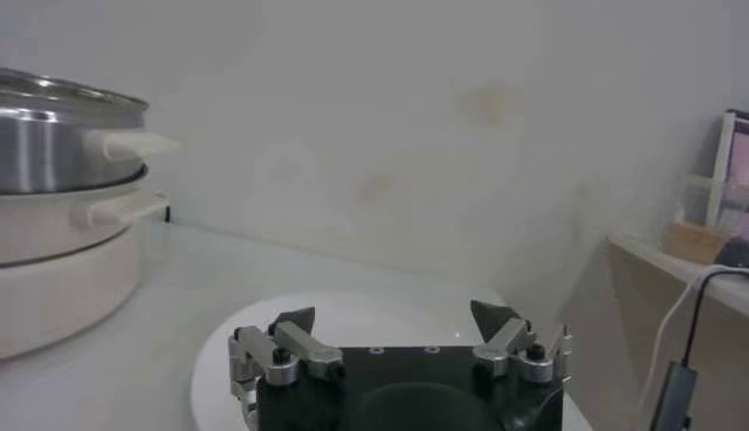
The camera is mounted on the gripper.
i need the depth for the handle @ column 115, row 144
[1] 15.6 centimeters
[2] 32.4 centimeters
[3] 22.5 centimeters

[2]

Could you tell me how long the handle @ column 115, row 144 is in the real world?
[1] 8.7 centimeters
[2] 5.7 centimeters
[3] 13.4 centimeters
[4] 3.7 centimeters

[1]

